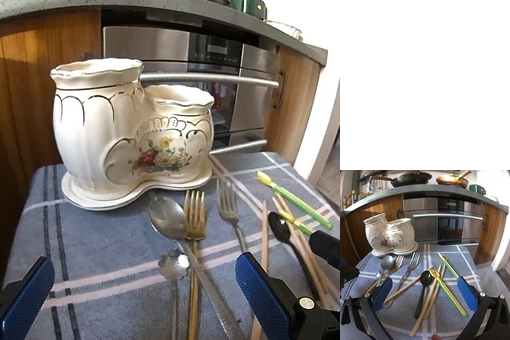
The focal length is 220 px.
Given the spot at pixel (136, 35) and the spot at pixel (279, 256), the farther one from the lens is the spot at pixel (136, 35).
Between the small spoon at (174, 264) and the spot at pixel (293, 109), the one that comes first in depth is the small spoon at (174, 264).
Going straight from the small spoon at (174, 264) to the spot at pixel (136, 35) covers 0.420m.
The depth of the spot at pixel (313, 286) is 0.171m.
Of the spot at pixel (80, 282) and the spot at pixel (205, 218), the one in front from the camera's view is the spot at pixel (80, 282).
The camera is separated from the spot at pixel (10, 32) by 0.257m.
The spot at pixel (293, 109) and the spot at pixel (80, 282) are 0.991m apart.
